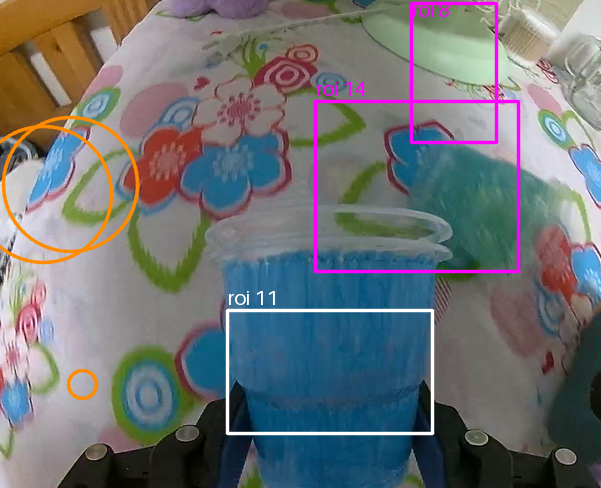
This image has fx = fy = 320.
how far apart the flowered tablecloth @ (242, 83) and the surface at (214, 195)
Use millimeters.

109

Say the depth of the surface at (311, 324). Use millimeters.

70

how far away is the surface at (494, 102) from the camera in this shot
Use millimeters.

249

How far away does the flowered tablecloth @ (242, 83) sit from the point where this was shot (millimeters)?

236

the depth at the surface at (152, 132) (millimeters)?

217

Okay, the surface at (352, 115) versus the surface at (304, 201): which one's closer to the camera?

surface at (304, 201)

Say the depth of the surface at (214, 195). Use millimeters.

196

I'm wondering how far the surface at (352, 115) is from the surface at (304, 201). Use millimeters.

86

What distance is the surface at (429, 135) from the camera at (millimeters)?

223

